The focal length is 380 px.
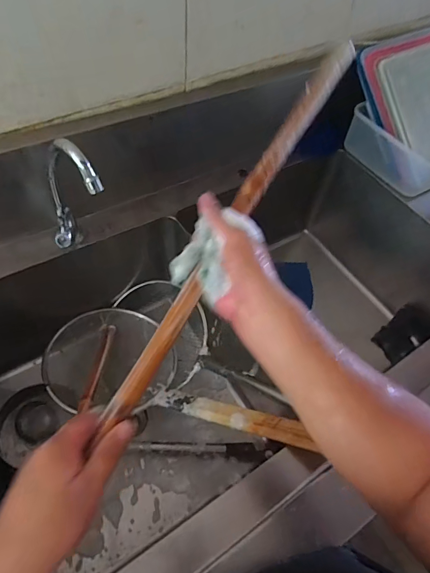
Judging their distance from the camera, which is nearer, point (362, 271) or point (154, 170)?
point (154, 170)

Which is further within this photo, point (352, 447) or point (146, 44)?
point (146, 44)

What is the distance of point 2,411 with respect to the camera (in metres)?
0.747

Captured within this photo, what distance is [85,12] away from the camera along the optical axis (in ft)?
1.797

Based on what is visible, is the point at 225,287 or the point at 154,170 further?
the point at 154,170

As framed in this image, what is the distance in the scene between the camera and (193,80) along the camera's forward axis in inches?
27.36

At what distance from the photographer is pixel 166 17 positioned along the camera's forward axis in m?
0.603

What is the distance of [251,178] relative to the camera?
42.3 centimetres

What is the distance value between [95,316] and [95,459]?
1.820ft

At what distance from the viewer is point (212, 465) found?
0.776 meters

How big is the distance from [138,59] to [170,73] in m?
0.061

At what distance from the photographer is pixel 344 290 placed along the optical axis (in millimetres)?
1075

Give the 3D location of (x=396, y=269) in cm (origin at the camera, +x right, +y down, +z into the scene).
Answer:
(47.1, -4.4, 97.9)

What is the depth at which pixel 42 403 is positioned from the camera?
2.622 feet

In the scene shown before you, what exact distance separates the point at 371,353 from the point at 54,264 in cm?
85.5

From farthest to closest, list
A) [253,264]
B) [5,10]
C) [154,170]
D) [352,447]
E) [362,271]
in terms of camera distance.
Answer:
[362,271] > [154,170] > [5,10] > [253,264] > [352,447]

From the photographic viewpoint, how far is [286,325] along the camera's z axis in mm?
357

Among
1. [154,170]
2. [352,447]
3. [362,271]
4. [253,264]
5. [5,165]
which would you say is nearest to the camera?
[352,447]

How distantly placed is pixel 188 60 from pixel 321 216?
22.55 inches

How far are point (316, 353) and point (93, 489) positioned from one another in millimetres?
224

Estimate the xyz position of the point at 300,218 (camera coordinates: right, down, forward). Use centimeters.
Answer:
(25.3, -20.3, 112.4)

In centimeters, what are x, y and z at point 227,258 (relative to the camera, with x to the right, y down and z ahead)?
(1.3, -2.8, 38.1)

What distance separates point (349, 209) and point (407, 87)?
11.62 inches
